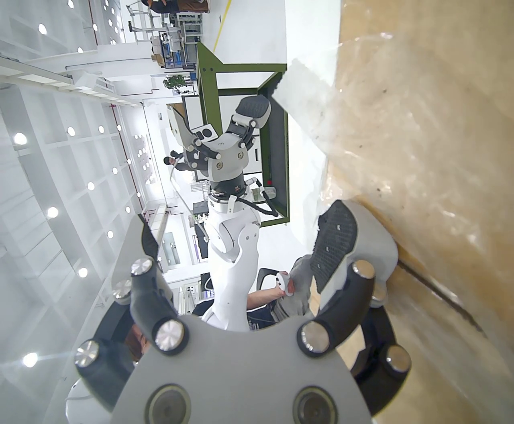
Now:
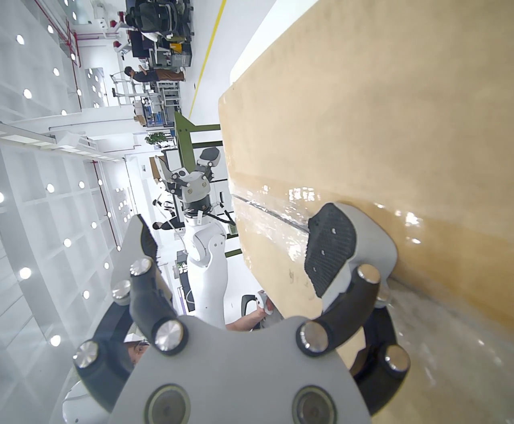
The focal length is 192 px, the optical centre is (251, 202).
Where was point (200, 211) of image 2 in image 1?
[232, 196]
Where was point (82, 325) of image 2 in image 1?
[107, 262]
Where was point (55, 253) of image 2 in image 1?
[79, 195]
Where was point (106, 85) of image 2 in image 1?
[123, 18]
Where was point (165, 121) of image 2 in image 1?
[184, 62]
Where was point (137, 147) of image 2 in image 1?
[155, 91]
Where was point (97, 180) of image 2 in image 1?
[116, 125]
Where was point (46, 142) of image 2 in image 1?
[63, 82]
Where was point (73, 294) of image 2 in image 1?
[98, 233]
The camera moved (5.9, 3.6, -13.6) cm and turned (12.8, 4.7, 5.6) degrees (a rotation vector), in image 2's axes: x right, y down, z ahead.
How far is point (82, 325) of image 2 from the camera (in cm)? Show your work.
Same point in image 1: (107, 262)
Lens distortion: too large to triangulate
Depth ≈ 439.0 cm
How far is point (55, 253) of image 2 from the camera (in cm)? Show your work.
Same point in image 1: (79, 195)
Lens distortion: too large to triangulate
Depth ≈ 406.0 cm
